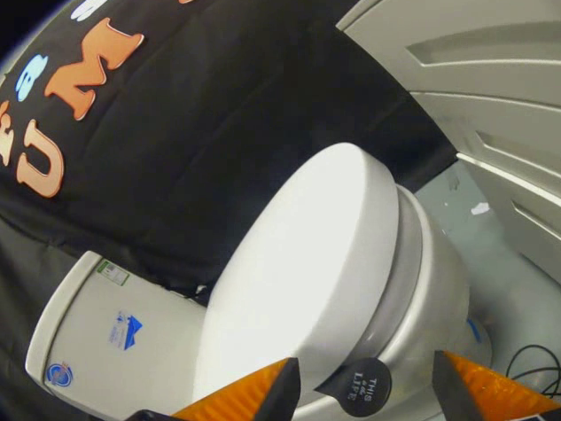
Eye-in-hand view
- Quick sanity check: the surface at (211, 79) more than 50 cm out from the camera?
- yes
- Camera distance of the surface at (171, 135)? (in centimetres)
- 66.6 cm from the camera.
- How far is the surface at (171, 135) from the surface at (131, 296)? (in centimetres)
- Straight line: 44.0 cm.
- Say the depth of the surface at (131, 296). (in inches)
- 22.1 in, roughly.
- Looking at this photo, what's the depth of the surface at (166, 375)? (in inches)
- 17.2 in from the camera.
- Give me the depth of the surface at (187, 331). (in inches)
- 22.8 in.
